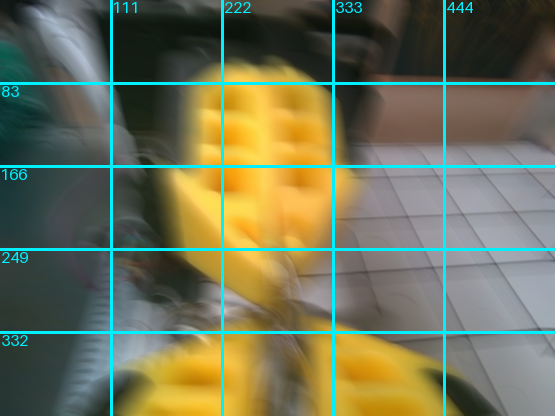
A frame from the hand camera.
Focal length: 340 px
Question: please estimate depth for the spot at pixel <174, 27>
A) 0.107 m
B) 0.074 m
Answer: A

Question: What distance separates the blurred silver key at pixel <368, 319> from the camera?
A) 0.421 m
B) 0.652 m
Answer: A

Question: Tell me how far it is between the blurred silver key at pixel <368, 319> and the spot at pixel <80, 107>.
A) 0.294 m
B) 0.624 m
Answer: B

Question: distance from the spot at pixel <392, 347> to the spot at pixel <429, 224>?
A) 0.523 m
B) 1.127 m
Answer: A

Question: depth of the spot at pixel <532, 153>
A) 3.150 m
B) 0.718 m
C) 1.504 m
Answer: B

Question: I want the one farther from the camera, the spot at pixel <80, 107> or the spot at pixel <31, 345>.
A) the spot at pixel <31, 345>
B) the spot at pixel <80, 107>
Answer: B

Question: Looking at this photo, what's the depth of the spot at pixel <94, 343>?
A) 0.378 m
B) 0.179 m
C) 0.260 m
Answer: A

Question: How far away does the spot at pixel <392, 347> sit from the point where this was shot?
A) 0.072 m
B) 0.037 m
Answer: A

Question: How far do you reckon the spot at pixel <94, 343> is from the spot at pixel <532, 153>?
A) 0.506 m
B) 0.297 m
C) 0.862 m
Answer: C

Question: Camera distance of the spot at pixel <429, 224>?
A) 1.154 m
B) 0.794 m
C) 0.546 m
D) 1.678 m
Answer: C

